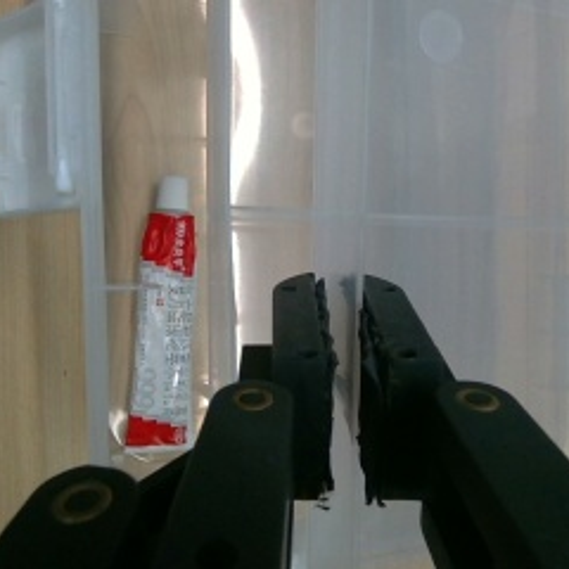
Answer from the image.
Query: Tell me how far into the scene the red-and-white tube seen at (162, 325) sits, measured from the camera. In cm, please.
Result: Roughly 21.2cm.
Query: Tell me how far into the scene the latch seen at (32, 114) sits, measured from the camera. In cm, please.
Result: Roughly 17.3cm.
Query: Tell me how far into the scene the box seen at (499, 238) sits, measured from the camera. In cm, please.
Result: Roughly 17.9cm.
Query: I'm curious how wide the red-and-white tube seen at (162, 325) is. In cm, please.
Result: Just about 2.3cm.
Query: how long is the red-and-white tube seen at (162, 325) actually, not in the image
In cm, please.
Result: It's about 11.4cm long.
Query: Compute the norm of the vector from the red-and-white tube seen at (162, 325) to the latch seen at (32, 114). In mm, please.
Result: Roughly 91mm in a straight line.
